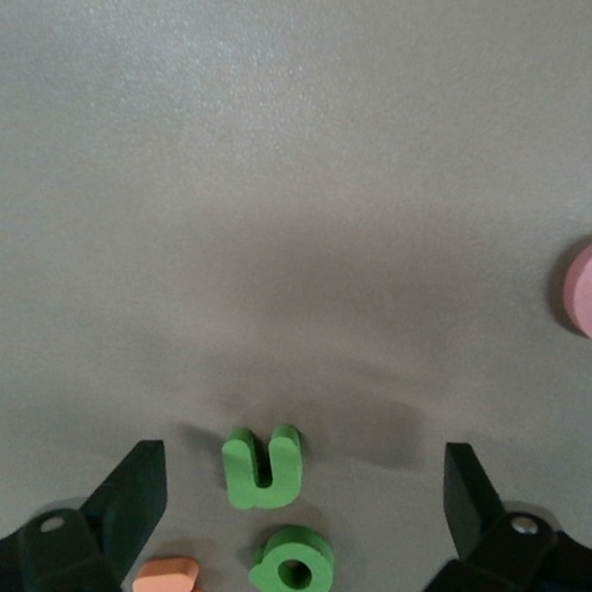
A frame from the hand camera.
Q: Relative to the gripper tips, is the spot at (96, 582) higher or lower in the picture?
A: lower
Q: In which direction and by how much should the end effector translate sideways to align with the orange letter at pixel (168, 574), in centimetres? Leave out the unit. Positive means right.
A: -4.5
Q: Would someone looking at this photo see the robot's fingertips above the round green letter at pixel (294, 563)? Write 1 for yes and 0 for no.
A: 1
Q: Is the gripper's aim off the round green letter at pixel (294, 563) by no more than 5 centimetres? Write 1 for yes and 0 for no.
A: 1
